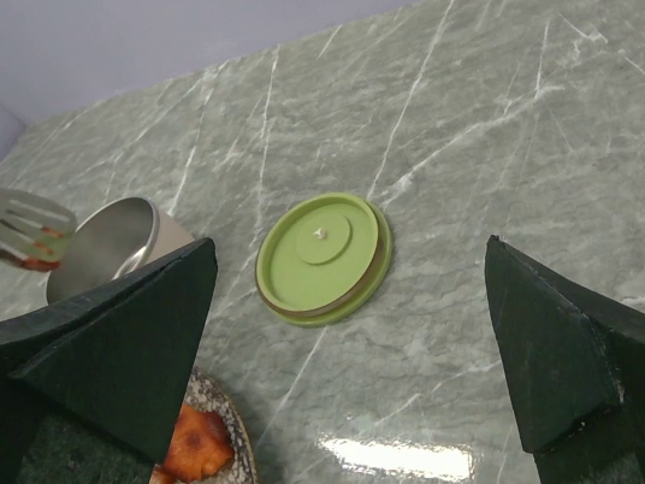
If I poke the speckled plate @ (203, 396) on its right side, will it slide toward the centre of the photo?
no
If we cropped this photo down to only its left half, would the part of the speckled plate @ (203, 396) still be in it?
yes
